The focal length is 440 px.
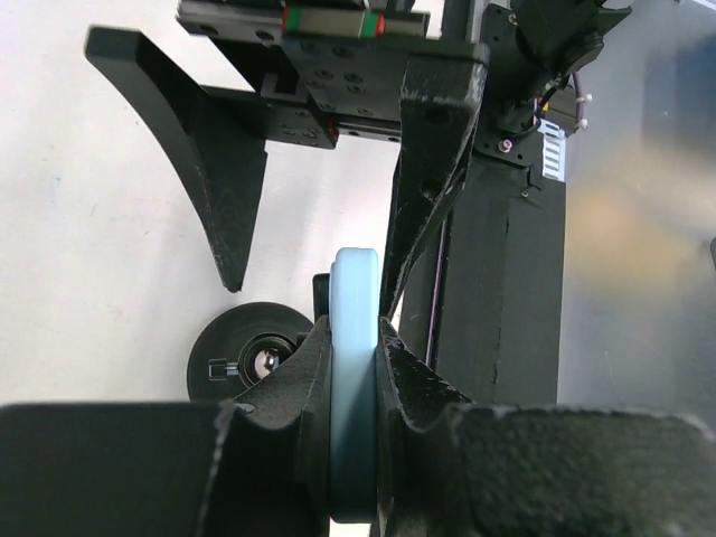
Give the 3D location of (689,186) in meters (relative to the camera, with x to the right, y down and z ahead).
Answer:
(0.412, -0.112, 0.543)

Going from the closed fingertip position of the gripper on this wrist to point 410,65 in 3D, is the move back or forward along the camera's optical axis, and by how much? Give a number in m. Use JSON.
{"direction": "back", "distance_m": 0.022}

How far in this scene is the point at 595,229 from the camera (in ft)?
1.582

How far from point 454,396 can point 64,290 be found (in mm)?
343

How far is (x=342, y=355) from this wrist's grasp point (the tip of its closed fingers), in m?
0.032

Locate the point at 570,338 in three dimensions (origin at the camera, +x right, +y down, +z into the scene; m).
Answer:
(0.211, 0.063, 0.440)

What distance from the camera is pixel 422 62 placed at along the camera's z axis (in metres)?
0.126

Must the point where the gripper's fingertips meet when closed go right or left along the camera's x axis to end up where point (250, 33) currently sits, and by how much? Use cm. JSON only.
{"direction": "left", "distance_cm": 3.5}

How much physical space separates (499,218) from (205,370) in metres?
0.311

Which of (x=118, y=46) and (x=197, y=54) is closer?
(x=118, y=46)

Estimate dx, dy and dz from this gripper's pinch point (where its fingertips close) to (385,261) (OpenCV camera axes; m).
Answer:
(0.012, -0.023, 0.045)

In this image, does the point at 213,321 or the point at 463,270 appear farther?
the point at 463,270

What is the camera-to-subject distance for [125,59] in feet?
0.458

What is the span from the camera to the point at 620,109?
0.538 meters

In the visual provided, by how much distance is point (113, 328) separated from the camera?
33.1cm

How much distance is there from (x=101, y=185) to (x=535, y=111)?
0.439m

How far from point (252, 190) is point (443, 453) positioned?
0.659ft

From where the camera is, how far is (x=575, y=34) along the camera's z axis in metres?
0.365

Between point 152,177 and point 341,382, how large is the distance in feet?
1.045

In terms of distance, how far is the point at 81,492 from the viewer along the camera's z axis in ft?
0.099

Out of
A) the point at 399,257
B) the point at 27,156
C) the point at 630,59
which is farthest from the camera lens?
the point at 630,59

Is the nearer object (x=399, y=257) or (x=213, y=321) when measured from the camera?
(x=399, y=257)

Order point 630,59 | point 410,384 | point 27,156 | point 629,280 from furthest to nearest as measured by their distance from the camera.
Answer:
point 630,59
point 629,280
point 27,156
point 410,384

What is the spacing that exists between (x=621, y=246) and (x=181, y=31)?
0.503m

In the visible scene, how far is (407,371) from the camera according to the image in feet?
0.312

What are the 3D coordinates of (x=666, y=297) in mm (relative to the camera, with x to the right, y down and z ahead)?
(346, 24, 492)

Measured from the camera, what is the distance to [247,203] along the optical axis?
221 mm
